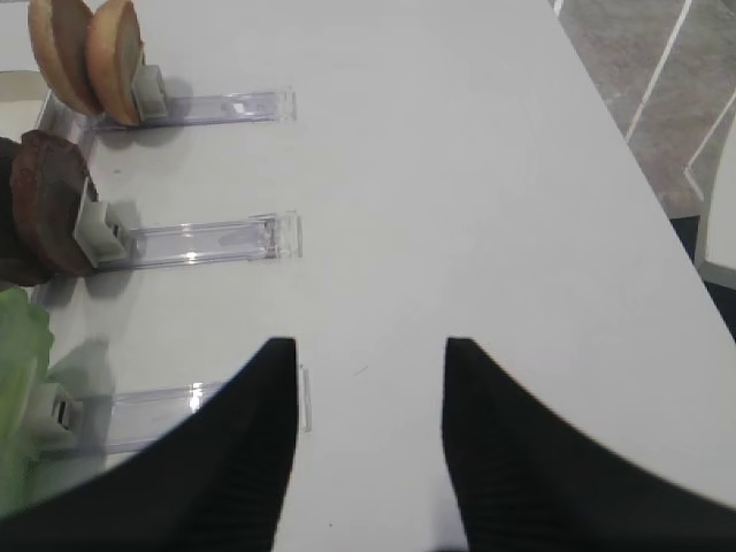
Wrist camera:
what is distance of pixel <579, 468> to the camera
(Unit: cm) 7.1
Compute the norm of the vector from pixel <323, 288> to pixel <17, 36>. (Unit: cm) 41.6
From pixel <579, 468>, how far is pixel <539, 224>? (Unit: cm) 35.5
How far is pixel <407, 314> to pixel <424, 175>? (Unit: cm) 13.1
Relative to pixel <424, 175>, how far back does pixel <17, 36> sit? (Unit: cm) 9.7
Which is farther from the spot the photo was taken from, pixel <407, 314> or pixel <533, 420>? pixel <407, 314>
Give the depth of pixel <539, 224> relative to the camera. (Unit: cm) 40.9
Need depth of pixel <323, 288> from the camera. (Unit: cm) 36.5
